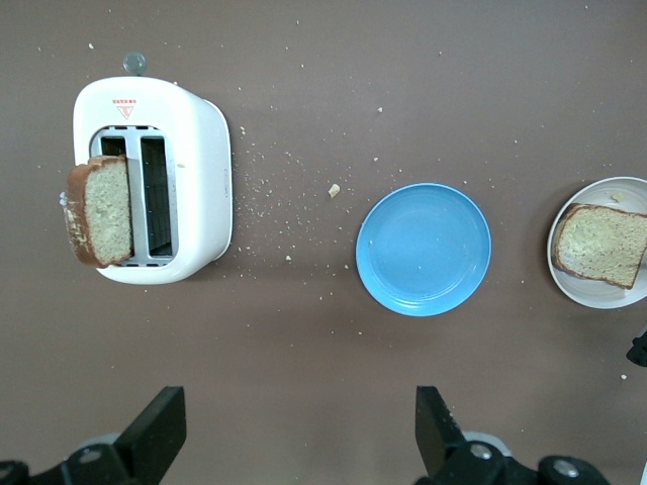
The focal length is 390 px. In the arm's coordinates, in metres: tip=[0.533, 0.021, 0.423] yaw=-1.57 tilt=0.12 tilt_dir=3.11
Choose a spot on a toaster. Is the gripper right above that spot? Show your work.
Toaster: pixel (172, 133)
Spot straight below the gripper: (321, 229)
Gap right in the image ≈ -0.149 m
Gap up in the image ≈ 0.129 m
Image right, in the arm's axes = (cos(yaw), sin(yaw)) = (cos(-1.57), sin(-1.57)) = (0.001, -1.000)
Image up, in the arm's axes = (-sin(yaw), cos(yaw)) = (1.000, 0.001)
Move = gap right * image right + gap up * image up = -0.149 * (0.001, -1.000) + 0.129 * (1.000, 0.001) = (0.129, 0.149) m
New position = tip + move = (0.533, 0.021) + (0.129, 0.149) = (0.662, 0.170) m
Length of the move = sqrt(0.129^2 + 0.149^2) = 0.197 m
Lined up (within 0.02 m)? 0.197 >= 0.02, so no
